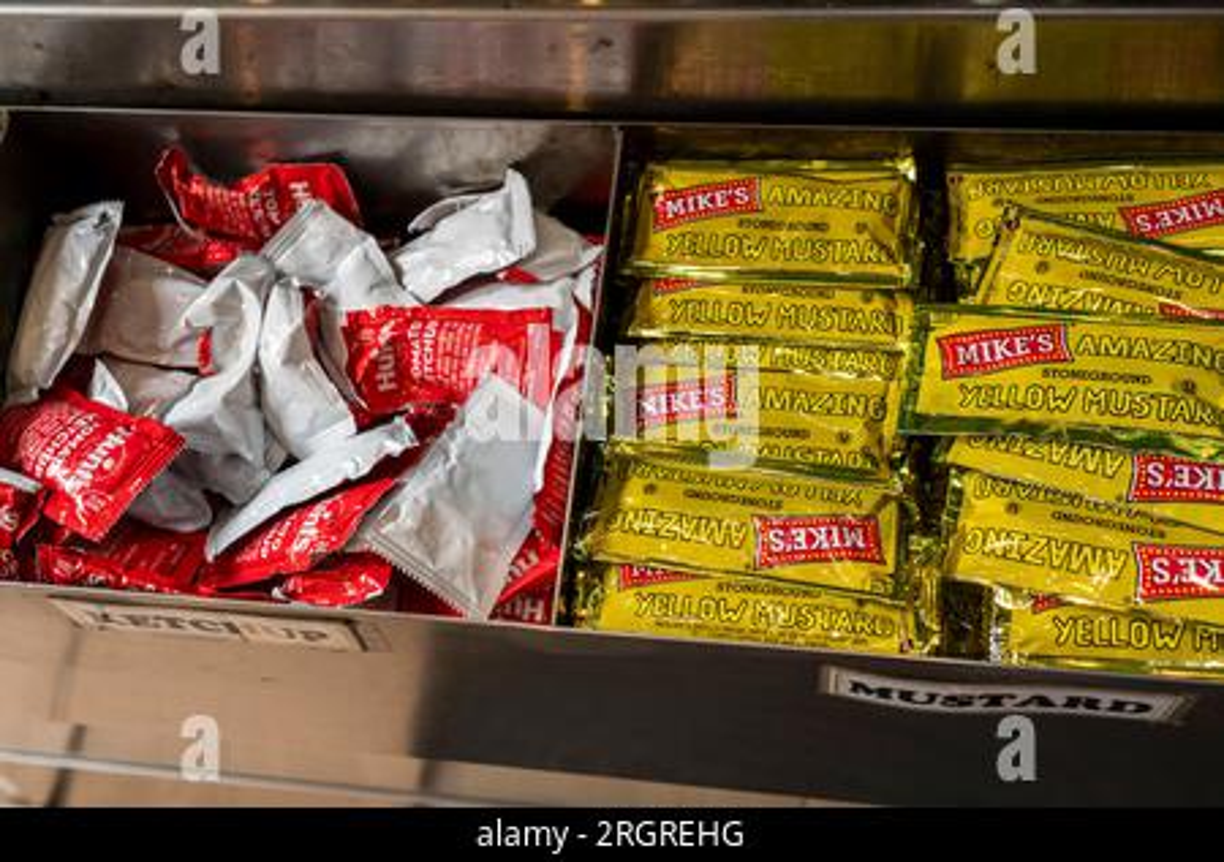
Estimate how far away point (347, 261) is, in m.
0.414
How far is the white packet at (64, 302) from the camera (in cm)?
41.1
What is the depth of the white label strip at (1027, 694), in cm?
32.3
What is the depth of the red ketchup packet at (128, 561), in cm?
37.3
